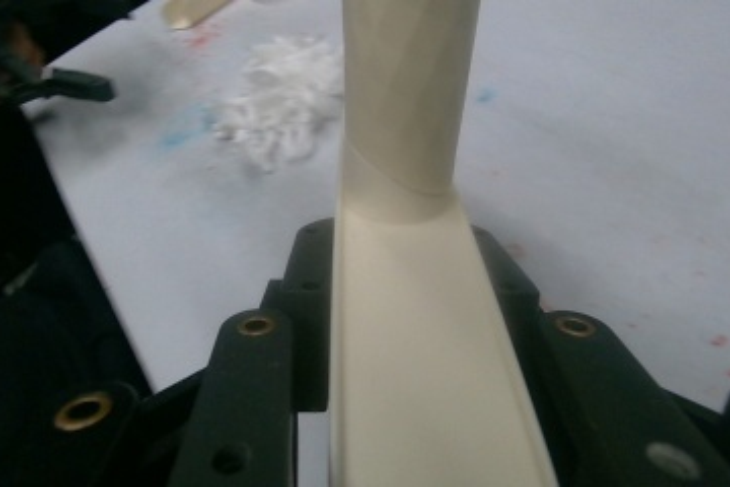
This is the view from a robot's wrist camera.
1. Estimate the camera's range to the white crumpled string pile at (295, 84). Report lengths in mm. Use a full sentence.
In this image, the depth of the white crumpled string pile at (295, 84) is roughly 306 millimetres.
